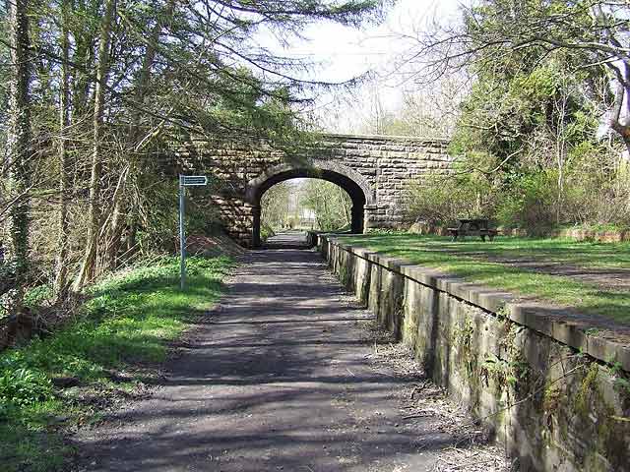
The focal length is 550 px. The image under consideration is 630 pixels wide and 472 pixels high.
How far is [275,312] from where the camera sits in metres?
8.63

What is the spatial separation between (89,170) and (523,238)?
10.6 metres

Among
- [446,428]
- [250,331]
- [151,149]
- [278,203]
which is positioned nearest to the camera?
[446,428]

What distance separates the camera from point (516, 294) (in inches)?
146

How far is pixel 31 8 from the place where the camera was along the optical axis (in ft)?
25.6

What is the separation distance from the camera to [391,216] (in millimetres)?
24531

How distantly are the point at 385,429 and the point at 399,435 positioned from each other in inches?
5.5

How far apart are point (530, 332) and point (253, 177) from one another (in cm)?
2081

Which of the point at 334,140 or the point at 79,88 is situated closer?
the point at 79,88

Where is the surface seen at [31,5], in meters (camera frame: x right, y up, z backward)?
(-3.94, 3.21, -7.65)

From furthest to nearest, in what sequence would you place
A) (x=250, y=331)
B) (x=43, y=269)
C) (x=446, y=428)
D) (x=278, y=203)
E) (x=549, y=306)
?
(x=278, y=203)
(x=43, y=269)
(x=250, y=331)
(x=446, y=428)
(x=549, y=306)

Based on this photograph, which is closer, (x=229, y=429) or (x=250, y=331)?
(x=229, y=429)

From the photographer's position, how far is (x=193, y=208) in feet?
58.3

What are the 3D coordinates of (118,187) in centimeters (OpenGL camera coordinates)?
(-358, 89, -1003)

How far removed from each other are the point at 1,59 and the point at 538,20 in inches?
344

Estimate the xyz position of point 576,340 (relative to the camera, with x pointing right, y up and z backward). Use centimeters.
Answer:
(120, -48, -253)

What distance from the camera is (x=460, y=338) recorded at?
4141mm

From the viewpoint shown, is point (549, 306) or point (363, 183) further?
point (363, 183)

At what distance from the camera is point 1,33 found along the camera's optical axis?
9.98 meters

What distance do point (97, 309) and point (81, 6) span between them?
4459mm

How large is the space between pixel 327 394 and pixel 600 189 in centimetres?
1129

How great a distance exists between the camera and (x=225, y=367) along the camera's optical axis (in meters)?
5.52

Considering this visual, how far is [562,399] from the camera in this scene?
2645 mm
